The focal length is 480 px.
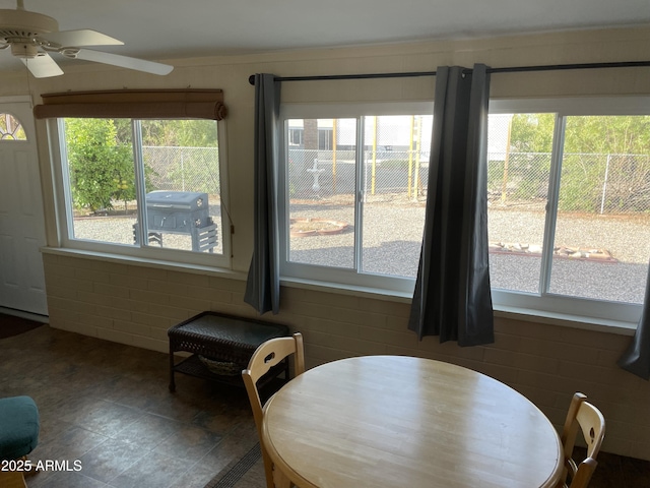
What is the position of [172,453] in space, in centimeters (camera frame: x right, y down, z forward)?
(-85, 116, 268)

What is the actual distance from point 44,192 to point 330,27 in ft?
10.4

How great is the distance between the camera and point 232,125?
11.2 ft

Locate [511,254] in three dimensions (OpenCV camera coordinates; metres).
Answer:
(1.11, 0.06, 2.88)

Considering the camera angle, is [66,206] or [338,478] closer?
[338,478]

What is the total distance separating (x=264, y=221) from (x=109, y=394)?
1.59 metres

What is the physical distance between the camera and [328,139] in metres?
3.20

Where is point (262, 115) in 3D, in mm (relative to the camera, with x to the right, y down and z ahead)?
(-405, -833, 3137)

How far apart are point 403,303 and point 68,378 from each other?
8.09 ft

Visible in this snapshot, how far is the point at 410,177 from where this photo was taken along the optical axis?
301cm

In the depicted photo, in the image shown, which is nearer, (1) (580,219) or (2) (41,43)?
(2) (41,43)

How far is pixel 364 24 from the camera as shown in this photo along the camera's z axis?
2453mm

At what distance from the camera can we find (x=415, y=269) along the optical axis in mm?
3117

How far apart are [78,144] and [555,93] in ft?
12.0

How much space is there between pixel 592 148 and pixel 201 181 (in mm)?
2591

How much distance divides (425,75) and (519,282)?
4.40 ft

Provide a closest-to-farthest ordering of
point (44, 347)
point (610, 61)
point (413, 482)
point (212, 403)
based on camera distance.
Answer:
1. point (413, 482)
2. point (610, 61)
3. point (212, 403)
4. point (44, 347)

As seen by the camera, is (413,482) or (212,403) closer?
(413,482)

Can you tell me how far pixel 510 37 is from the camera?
8.52 feet

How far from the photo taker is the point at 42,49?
5.75 feet

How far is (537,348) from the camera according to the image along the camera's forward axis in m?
2.79

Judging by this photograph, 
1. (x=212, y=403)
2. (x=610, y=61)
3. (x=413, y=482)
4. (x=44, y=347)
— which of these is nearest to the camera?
(x=413, y=482)

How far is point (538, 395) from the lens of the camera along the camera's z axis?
2.83 meters
